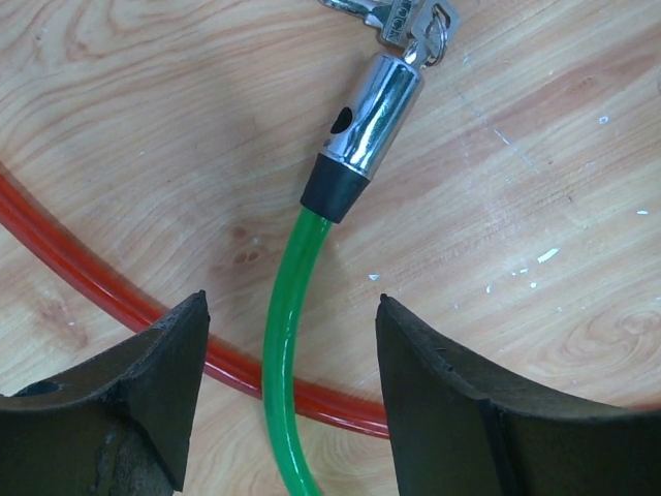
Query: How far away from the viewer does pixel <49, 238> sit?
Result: 17.5 centimeters.
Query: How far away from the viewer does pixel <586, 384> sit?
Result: 20.0 centimeters.
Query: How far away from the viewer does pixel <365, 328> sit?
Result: 19.2 centimeters.
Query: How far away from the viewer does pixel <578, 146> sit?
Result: 17.5 centimeters.
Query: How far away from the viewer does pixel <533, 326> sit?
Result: 19.3 centimeters.
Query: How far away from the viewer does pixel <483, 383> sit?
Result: 8.6 centimeters.
